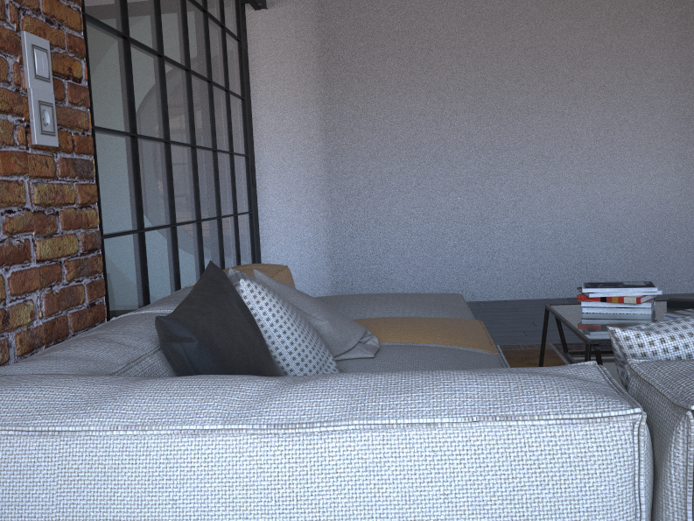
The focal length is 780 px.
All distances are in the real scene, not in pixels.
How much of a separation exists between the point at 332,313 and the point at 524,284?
4063 mm

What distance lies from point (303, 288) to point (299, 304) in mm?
3902

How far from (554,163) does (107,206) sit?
412cm

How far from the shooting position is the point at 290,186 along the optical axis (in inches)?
243

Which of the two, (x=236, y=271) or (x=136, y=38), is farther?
(x=136, y=38)

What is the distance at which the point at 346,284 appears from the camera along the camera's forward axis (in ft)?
20.4

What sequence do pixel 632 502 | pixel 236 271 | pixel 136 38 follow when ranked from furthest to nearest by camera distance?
1. pixel 136 38
2. pixel 236 271
3. pixel 632 502

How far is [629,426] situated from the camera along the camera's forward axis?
3.16 ft

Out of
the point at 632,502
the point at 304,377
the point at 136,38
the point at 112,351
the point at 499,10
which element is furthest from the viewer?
the point at 499,10

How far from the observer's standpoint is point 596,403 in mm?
987

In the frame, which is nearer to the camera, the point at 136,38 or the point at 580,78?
the point at 136,38

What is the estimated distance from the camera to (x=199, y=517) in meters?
0.99

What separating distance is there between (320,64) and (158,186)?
10.1 feet

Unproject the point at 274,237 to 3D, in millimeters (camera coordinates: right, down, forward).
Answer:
(-585, -183, 6220)

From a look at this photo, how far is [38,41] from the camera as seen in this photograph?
5.89 feet

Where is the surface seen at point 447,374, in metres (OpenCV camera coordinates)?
(0.14, 0.16, 1.10)

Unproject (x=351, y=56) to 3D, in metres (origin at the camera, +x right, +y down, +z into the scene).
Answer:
(0.03, -1.58, 6.04)

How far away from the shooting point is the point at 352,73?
6.05 meters

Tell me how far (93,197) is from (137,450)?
1.24 metres

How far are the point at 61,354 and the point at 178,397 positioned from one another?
48cm

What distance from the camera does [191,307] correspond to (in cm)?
164

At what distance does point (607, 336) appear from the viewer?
8.40 feet

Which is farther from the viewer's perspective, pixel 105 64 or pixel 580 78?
pixel 580 78
